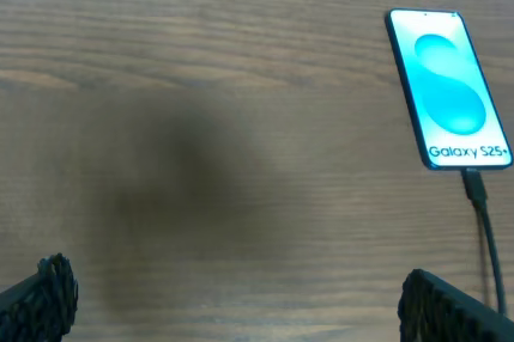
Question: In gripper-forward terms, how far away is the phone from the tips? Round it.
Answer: 23 cm.

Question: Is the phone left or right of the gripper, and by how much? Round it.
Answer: 18 cm right.

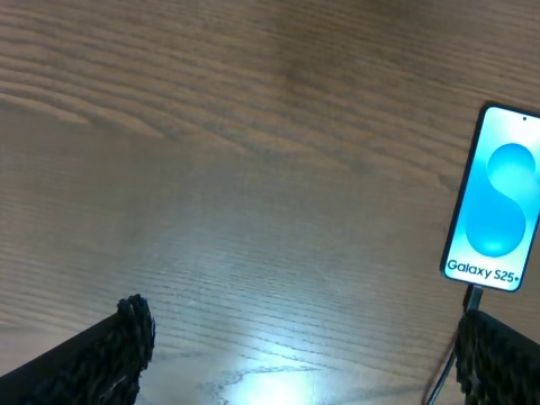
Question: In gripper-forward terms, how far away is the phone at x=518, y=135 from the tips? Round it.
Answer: 24 cm.

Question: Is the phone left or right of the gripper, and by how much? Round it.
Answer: 19 cm right.

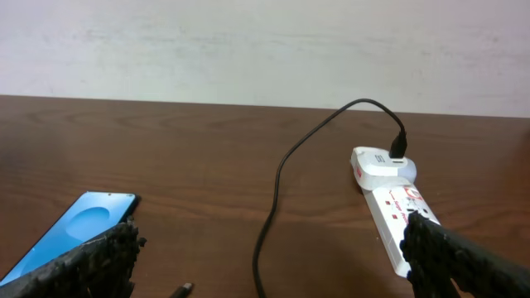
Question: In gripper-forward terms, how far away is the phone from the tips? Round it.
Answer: 19 cm.

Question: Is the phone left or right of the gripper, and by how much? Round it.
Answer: 19 cm left.

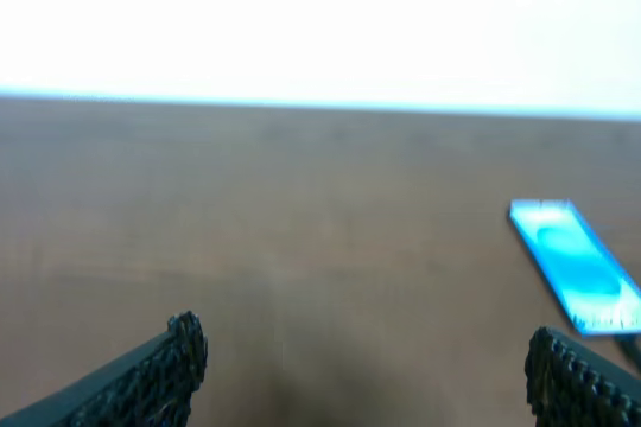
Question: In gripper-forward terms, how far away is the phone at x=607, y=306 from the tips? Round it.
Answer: 18 cm.

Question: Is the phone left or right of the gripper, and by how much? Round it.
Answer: 20 cm right.

